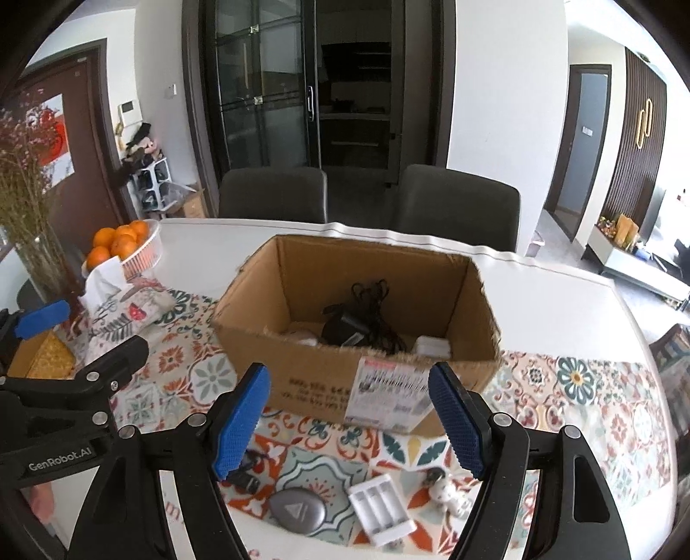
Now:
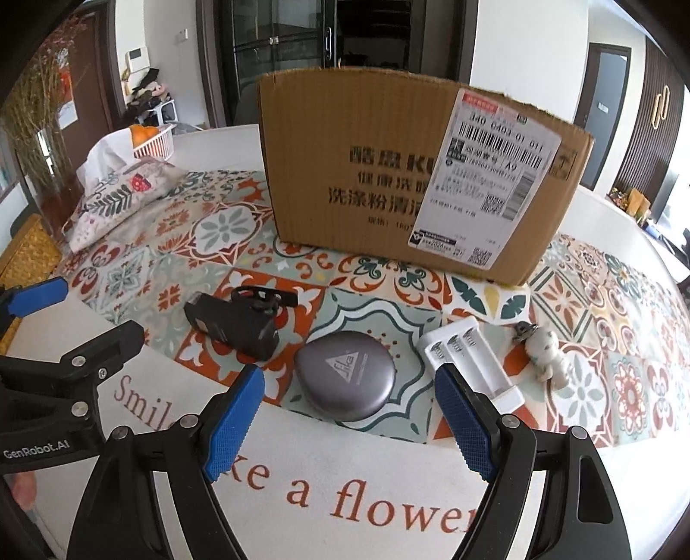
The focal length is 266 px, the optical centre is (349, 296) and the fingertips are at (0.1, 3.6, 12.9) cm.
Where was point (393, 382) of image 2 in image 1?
[323, 518]
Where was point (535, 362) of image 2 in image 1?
[434, 501]
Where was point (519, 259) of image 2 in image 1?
[433, 428]
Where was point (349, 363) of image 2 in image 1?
[297, 509]
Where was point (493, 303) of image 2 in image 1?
[414, 452]
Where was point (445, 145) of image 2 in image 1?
[356, 385]
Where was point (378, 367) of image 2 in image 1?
[314, 511]
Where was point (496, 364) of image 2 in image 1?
[400, 504]
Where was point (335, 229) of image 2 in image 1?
[292, 406]
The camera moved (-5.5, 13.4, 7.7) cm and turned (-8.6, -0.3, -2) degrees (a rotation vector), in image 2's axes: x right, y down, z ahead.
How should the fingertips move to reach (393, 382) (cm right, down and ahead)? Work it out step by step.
Same point in image 1: (323, 518)
Lens distortion: too large to triangulate
Depth by eye ≈ 14.3 cm
Right of the camera ≈ 2.5 cm
Down from the camera ≈ 4.8 cm
From the fingertips = (right, down, depth) - fingertips = (2.5, 4.8, 14.3) - (0.1, 3.6, 12.9) = (2.4, 1.2, 1.4) cm
Would the fingertips close on that exact spot? maybe
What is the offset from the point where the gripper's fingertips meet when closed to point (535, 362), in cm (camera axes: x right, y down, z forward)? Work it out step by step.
Same point in image 1: (434, 501)
Lens distortion: too large to triangulate
Depth by eye ≈ 15.8 cm
Right of the camera ≈ 13.9 cm
Down from the camera ≈ 4.9 cm
From the fingertips = (right, down, depth) - fingertips = (13.9, 4.9, 15.8) - (0.1, 3.6, 12.9) = (13.8, 1.3, 2.9) cm
Would the fingertips close on that exact spot? no
